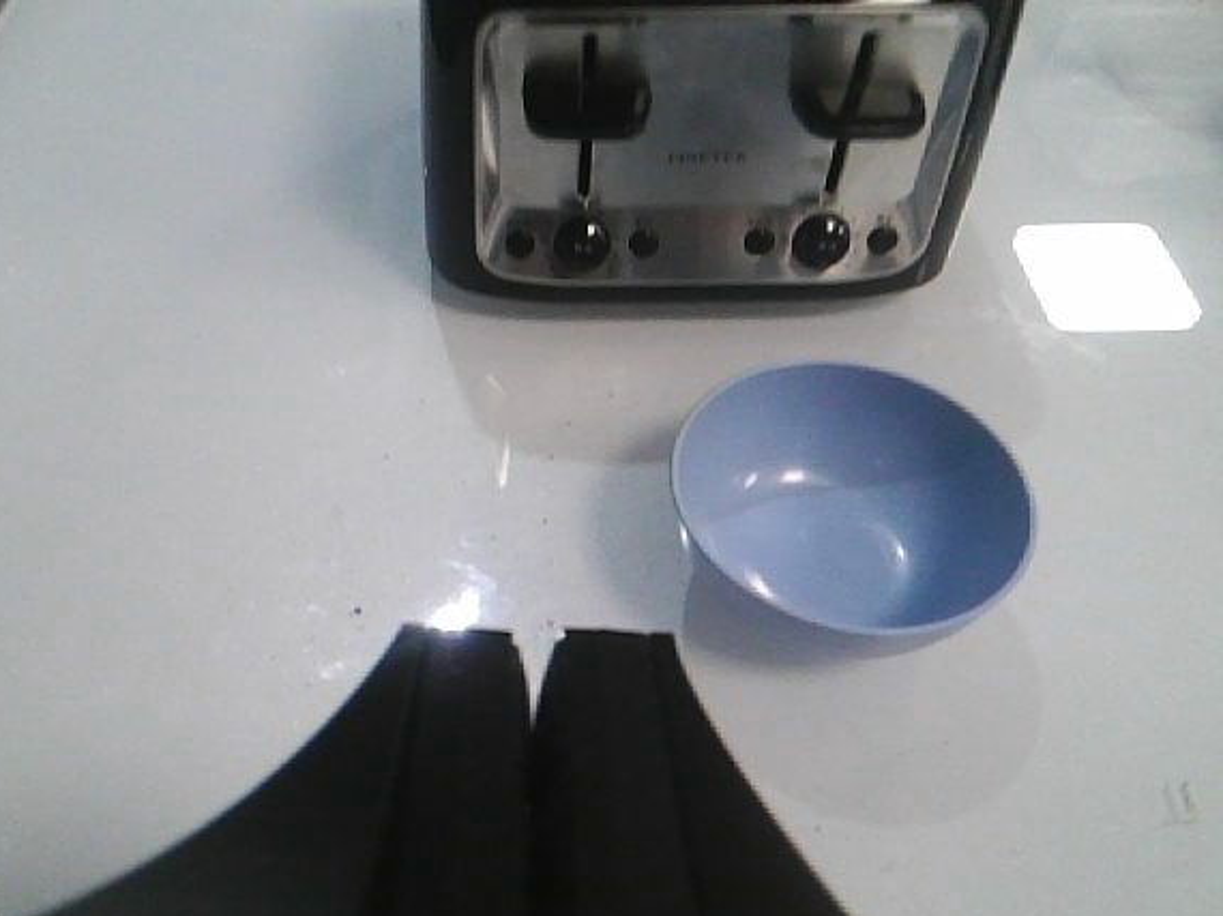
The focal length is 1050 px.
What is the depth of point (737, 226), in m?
0.51
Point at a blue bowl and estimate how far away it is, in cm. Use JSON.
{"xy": [852, 498], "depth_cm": 45.6}
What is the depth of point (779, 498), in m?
0.46
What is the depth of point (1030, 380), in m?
0.51
